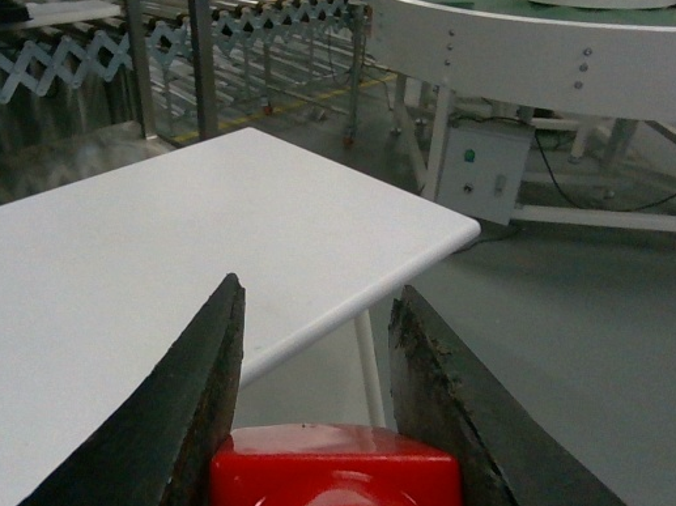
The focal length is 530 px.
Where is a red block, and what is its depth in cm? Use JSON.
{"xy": [334, 476], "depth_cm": 6.6}
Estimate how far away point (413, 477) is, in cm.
6.7
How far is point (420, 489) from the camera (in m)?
0.066
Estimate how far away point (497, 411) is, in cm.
6.8
